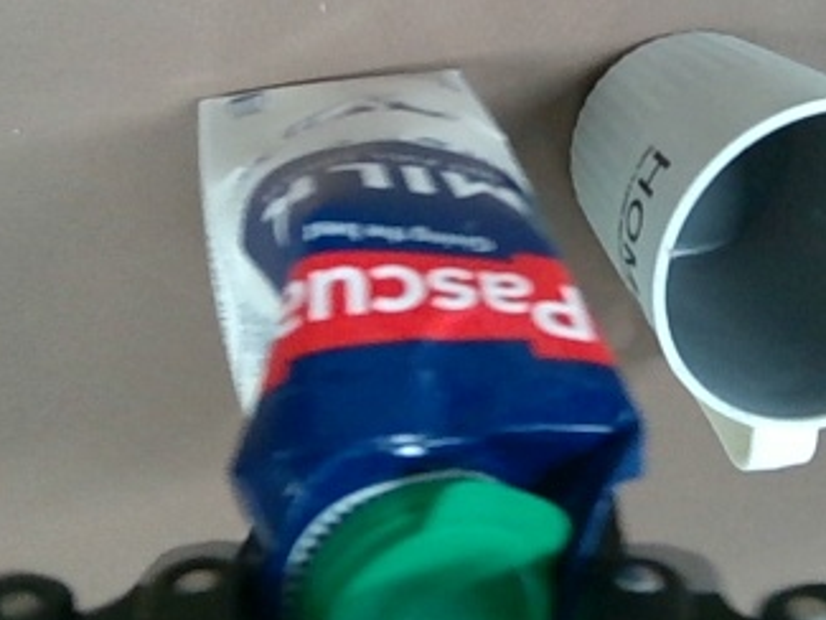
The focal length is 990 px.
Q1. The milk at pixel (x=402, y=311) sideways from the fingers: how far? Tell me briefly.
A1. Close to 0.005 metres to the left.

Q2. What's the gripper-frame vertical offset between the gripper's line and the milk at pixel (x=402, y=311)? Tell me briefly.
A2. About 0.045 metres up.

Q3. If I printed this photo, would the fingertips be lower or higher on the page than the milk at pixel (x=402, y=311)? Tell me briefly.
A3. The fingertips are lower in the photo.

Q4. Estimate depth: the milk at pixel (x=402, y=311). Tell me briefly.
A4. Around 0.136 metres.

